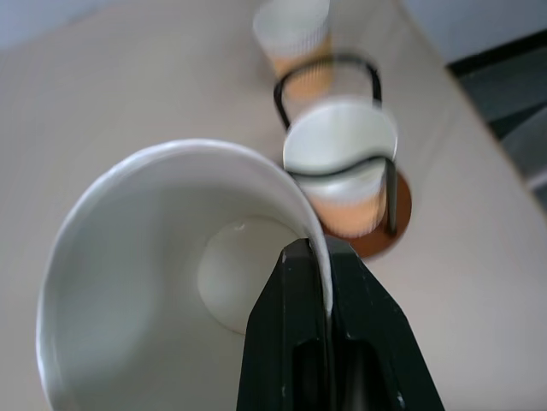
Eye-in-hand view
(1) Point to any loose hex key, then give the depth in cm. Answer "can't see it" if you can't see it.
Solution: can't see it
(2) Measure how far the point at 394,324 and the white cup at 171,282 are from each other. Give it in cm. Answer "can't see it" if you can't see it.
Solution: They're about 8.9 centimeters apart.
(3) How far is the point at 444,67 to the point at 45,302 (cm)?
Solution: Looks like 37.7 centimeters.
